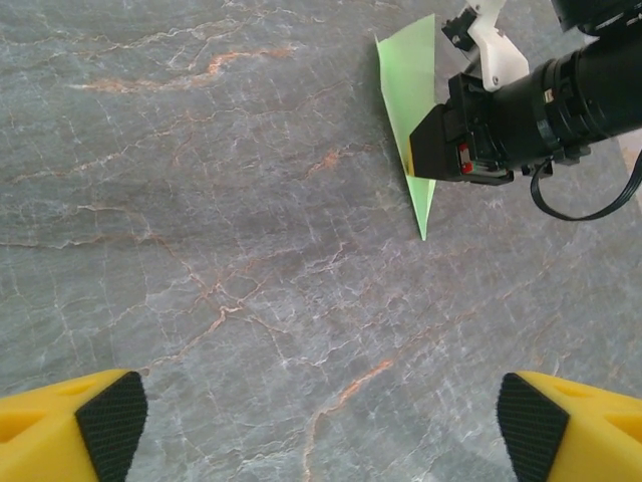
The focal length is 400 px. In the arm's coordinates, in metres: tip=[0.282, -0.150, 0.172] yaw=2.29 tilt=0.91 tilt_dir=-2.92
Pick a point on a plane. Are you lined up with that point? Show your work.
Plane: at (406, 100)
Where the gripper would land if it went straight down: (178, 379)
Gap right in the picture ≈ 0.174 m
Gap up in the picture ≈ 0.238 m
Picture right, in the arm's axes = (cos(yaw), sin(yaw)) = (cos(2.29), sin(2.29)) = (-0.659, 0.752)
Picture up, in the arm's axes = (-sin(yaw), cos(yaw)) = (-0.752, -0.659)
Move = gap right × picture right + gap up × picture up = 0.174 × (-0.659, 0.752) + 0.238 × (-0.752, -0.659) = (-0.294, -0.026) m
Target = tip + move = (0.282, -0.150) + (-0.294, -0.026) = (-0.012, -0.176) m
Distance to move = √((-0.294)² + (-0.026)²) = 0.295 m
Lined up (within 0.02 m)? 0.295 ≥ 0.02, so no
